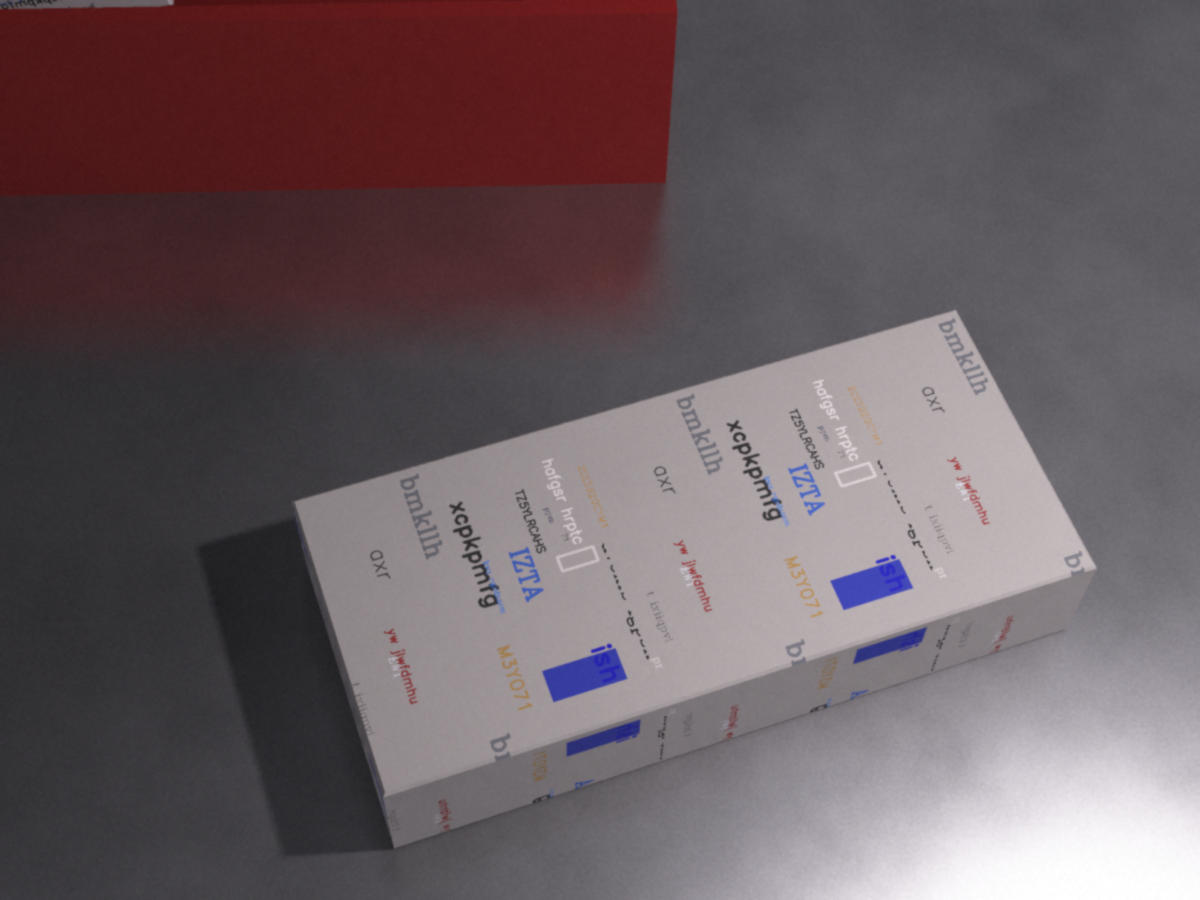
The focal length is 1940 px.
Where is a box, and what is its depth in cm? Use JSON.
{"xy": [684, 571], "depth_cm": 49.6}
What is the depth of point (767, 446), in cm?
51.6
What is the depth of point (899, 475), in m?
0.512
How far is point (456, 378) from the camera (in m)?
0.570
